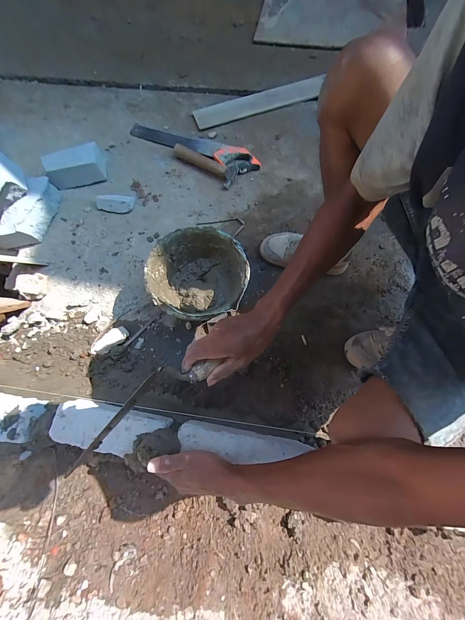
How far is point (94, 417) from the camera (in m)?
0.481
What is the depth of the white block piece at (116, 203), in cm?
86.1
